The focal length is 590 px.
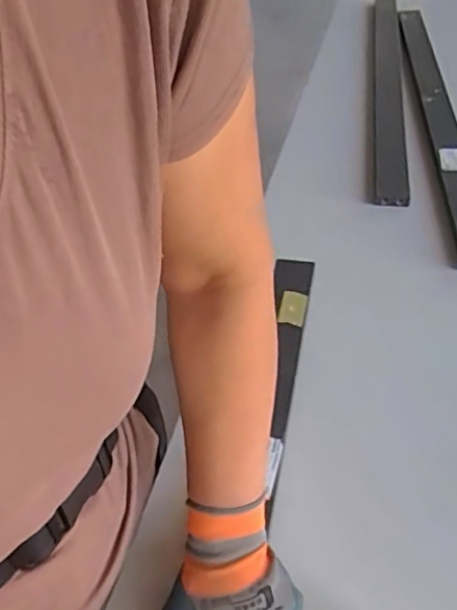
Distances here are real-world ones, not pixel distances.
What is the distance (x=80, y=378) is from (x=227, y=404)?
19.0 cm

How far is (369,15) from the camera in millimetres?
1530

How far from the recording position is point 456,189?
941mm

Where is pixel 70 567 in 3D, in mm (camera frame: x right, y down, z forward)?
(-105, 175, 389)

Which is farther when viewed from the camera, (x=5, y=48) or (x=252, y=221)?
(x=252, y=221)

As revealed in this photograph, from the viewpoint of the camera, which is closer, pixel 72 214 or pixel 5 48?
pixel 5 48

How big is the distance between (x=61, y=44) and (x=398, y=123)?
101.0 centimetres

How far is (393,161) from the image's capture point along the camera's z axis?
1.01 meters

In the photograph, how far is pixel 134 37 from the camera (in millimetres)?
218

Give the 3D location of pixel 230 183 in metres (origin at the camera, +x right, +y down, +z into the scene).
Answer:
(0.001, -0.071, 0.349)

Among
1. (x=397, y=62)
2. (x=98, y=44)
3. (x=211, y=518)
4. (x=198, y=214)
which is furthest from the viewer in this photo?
(x=397, y=62)

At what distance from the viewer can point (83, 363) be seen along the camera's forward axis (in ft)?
0.83

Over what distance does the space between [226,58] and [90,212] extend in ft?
0.32

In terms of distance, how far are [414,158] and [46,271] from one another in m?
0.92

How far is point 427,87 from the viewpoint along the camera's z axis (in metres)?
1.22

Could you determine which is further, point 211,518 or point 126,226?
point 211,518

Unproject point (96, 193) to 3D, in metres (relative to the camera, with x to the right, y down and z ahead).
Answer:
(-0.051, -0.043, 0.230)

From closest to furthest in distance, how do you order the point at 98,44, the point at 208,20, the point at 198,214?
the point at 98,44 → the point at 208,20 → the point at 198,214

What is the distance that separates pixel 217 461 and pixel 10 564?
0.15 metres

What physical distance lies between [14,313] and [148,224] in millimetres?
70

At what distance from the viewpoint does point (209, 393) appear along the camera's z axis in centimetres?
42.9

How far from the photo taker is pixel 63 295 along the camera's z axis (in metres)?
0.24

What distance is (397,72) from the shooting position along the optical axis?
4.177 ft
